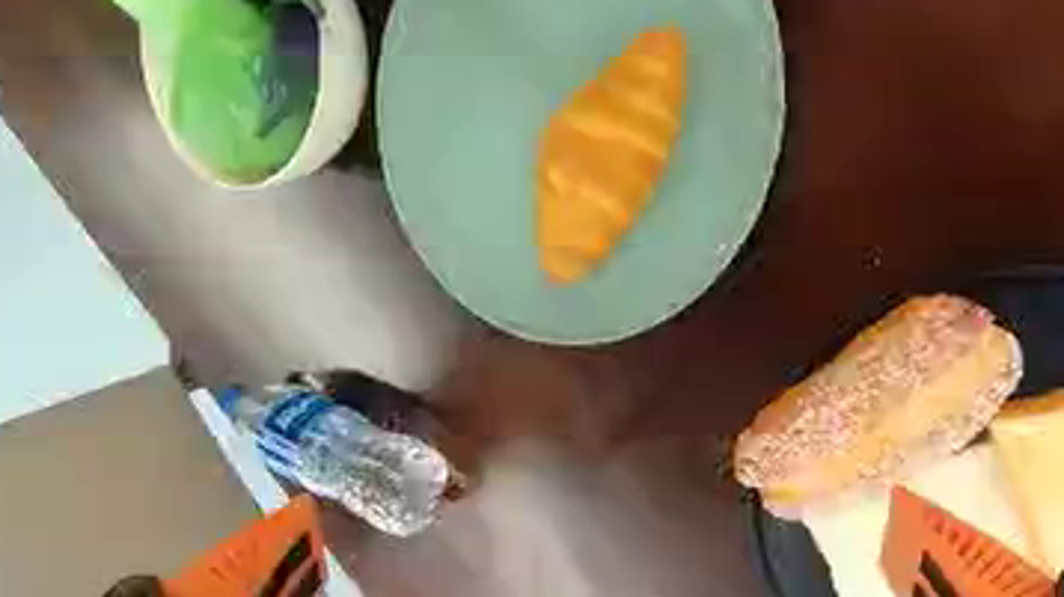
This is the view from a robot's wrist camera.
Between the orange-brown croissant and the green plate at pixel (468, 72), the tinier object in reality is the orange-brown croissant.
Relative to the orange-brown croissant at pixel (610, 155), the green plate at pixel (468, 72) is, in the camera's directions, 8.4 cm left, 6.9 cm up and 6.4 cm forward.
